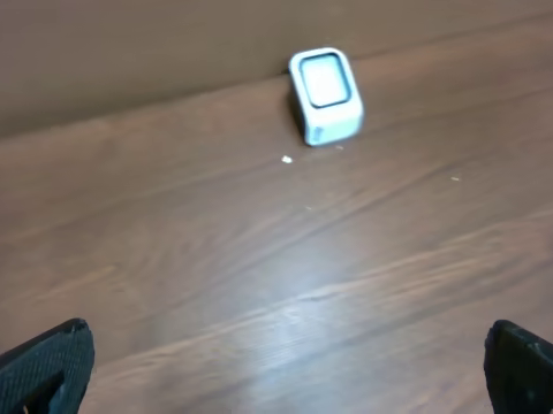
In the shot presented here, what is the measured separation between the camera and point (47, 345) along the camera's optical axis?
7.8cm

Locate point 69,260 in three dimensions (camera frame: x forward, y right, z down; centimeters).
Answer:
(50.3, -27.7, 7.2)

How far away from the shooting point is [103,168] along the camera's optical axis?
0.57 metres

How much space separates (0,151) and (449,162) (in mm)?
704

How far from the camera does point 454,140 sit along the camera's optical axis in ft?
2.04

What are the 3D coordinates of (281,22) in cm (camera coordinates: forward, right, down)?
(58.0, 0.8, -28.8)

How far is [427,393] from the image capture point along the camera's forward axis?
0.45m

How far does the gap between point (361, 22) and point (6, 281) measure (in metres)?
0.66

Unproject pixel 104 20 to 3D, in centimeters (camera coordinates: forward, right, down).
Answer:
(49.2, -22.6, -24.6)

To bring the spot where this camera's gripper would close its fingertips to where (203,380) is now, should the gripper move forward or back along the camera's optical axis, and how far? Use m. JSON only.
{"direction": "forward", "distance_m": 0.353}

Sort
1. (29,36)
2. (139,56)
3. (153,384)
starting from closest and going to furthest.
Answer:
1. (153,384)
2. (29,36)
3. (139,56)

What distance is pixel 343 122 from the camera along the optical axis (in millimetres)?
571

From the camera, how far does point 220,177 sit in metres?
0.57

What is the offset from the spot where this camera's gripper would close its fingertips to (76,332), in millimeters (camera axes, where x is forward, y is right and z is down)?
(-6, -48, -4)

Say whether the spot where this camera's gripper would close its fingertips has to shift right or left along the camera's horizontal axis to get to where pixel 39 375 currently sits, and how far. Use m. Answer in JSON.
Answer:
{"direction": "left", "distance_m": 0.049}

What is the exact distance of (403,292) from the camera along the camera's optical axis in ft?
1.66

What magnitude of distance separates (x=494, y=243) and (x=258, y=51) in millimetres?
474

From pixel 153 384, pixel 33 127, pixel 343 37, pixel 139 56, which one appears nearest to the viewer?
pixel 153 384

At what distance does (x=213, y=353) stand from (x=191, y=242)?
0.497ft

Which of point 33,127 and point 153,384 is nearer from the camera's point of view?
point 153,384

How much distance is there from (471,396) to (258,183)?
0.40m

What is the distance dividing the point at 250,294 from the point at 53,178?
34.1cm

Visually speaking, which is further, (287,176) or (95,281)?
(287,176)

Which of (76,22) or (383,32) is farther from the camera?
(383,32)

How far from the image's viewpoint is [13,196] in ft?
1.77

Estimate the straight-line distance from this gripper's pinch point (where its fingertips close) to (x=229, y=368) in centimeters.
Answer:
40.0

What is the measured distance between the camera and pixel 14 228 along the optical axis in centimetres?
51.9
